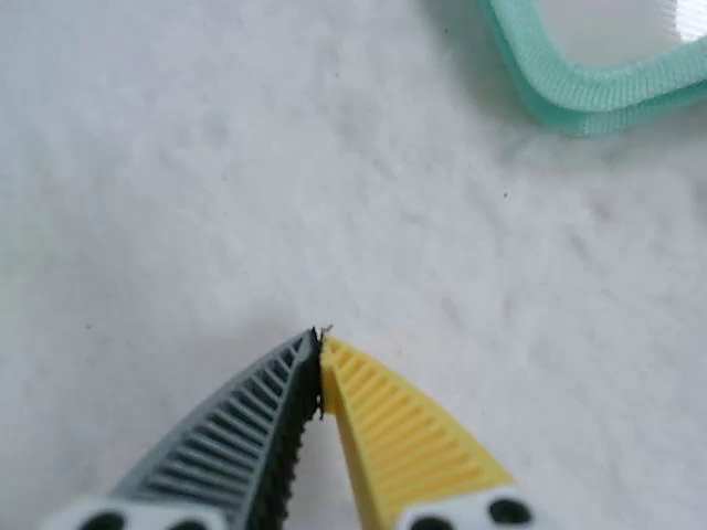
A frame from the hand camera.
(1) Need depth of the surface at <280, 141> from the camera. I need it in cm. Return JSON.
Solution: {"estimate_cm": 15.8}
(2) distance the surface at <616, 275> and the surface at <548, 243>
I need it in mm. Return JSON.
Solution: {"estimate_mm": 19}
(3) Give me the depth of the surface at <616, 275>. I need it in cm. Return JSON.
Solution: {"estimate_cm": 13.0}
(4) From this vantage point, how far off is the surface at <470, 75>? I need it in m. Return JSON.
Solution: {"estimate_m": 0.147}
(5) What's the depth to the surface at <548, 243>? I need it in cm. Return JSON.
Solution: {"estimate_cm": 13.4}
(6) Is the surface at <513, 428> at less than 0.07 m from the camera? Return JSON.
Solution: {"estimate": false}
